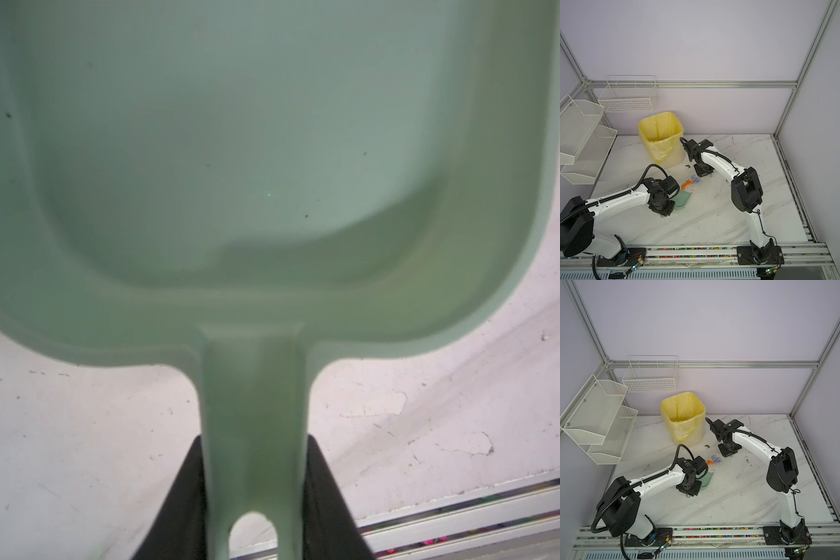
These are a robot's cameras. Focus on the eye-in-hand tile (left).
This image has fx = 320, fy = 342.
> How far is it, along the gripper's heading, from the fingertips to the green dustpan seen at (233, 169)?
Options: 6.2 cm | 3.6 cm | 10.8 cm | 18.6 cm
3.6 cm
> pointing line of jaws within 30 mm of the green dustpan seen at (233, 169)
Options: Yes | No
No
